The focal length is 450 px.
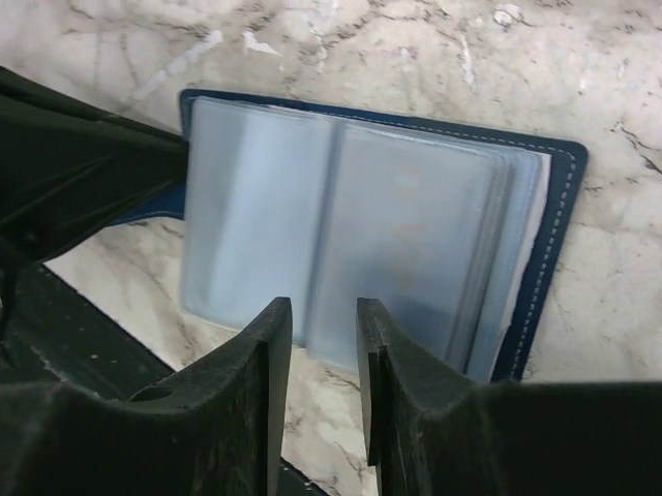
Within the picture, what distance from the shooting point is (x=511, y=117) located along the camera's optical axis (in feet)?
0.474

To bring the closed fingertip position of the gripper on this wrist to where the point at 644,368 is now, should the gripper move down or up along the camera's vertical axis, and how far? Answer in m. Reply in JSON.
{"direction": "down", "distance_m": 0.020}

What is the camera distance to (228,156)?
184mm

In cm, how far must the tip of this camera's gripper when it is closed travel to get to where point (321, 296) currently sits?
3.3

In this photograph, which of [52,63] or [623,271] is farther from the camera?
[52,63]

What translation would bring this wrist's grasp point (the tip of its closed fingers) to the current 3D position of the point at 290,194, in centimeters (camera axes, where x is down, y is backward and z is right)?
(-4.0, -2.9, -1.4)

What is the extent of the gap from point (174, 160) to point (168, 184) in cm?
1.2

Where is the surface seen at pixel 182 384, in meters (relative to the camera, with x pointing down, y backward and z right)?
(0.024, -0.078, -0.026)

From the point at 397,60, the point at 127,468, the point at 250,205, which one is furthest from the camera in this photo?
the point at 250,205

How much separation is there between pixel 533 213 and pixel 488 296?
32mm

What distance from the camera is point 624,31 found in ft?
0.412

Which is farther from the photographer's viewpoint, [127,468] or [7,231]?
[7,231]

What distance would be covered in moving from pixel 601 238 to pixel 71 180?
0.631 feet

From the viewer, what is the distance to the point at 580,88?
13.3cm

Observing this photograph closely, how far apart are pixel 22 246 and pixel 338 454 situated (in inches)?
6.33

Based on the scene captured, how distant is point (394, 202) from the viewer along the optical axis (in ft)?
0.522

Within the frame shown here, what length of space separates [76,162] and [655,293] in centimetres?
20.9

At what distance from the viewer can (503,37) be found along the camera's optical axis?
0.141 m

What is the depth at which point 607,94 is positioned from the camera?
13.1 centimetres

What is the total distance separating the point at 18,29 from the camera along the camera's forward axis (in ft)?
0.843

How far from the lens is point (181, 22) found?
0.201m

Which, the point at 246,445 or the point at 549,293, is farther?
the point at 549,293

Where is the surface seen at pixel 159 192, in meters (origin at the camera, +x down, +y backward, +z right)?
(-0.025, -0.201, -0.076)

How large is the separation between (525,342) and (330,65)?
0.409ft

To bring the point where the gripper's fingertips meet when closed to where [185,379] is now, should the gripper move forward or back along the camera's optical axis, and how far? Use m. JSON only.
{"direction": "back", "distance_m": 0.068}

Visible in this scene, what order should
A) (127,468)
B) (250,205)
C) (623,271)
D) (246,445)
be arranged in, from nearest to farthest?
(127,468), (246,445), (623,271), (250,205)

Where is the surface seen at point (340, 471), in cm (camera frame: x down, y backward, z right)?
(10.6, -21.0, 0.5)
